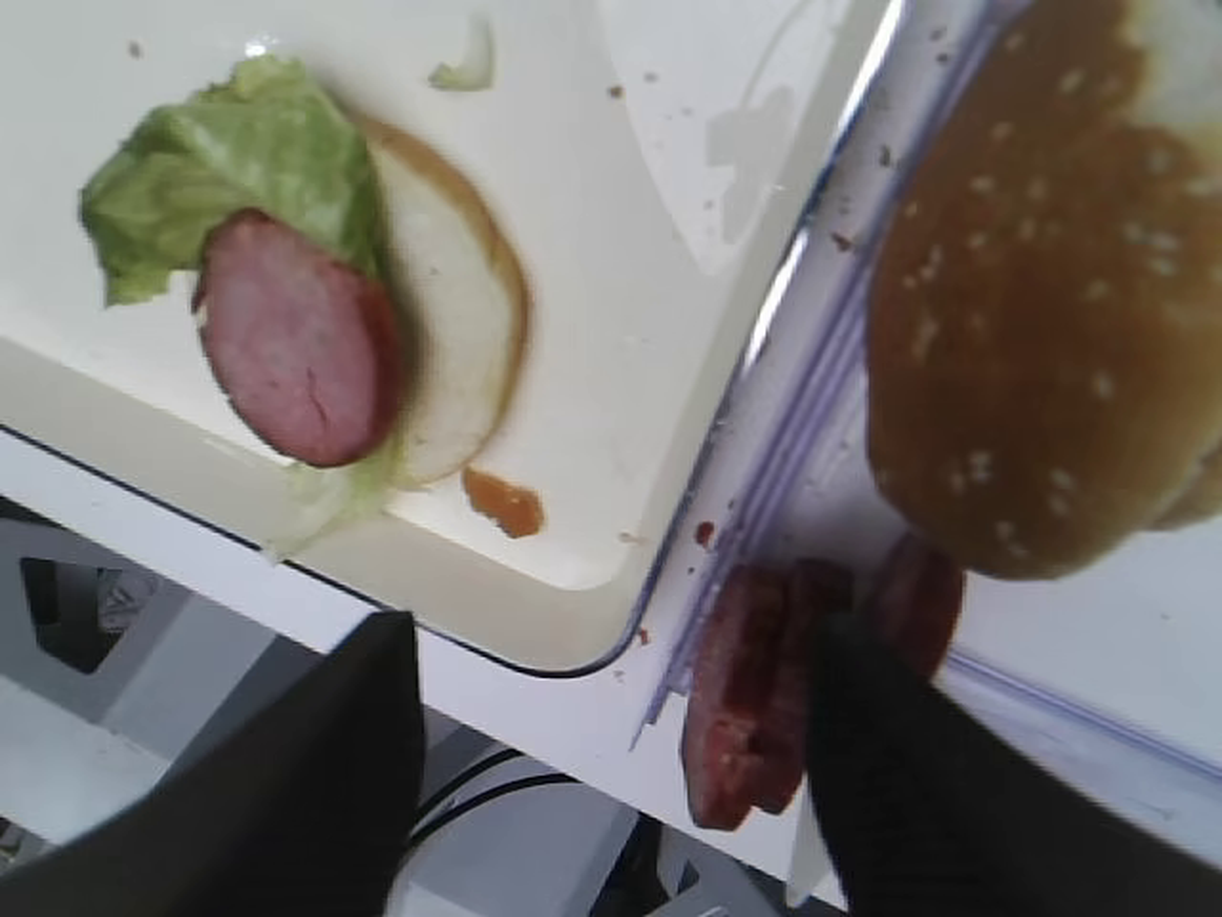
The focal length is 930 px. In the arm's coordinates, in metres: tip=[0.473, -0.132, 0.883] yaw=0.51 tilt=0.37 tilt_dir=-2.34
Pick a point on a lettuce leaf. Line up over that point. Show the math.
Lettuce leaf: pixel (264, 142)
Going straight down, the gripper lands at: (783, 363)
Error right in the picture ≈ -0.102 m
Error up in the picture ≈ 0.047 m
Picture right, in the arm's axes = (cos(yaw), sin(yaw)) = (cos(0.51), sin(0.51)) = (0.873, 0.488)
Picture up, in the arm's axes = (-sin(yaw), cos(yaw)) = (-0.488, 0.873)
Move = error right · picture right + error up · picture up = -0.102 · (0.873, 0.488) + 0.047 · (-0.488, 0.873) = (-0.112, -0.009) m
Goal = tip + move = (0.473, -0.132) + (-0.112, -0.009) = (0.361, -0.141) m
Length of the move = √((-0.112)² + (-0.009)²) = 0.112 m
Lined up already (within 0.02 m)? 0.112 ≥ 0.02, so no
